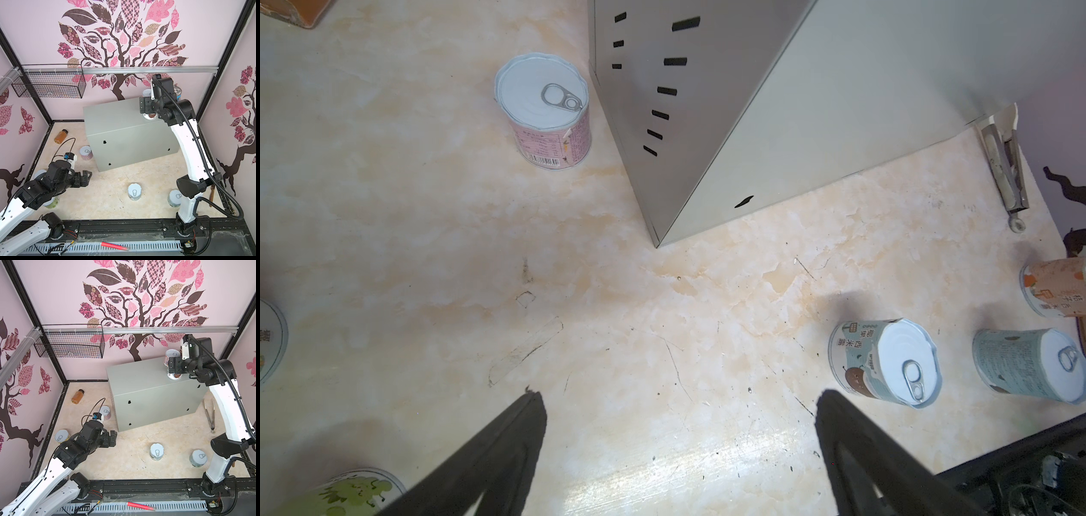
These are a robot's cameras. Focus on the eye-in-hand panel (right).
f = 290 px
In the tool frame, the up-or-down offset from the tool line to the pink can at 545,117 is 69 mm up.
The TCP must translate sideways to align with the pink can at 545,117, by 108 mm to the left.
